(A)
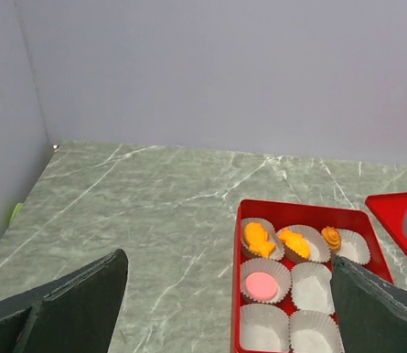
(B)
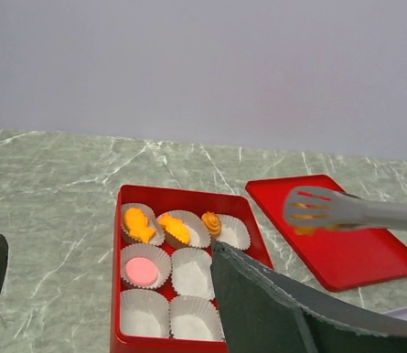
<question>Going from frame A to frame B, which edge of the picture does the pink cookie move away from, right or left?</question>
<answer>right</answer>
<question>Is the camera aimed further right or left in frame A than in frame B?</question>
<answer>left</answer>
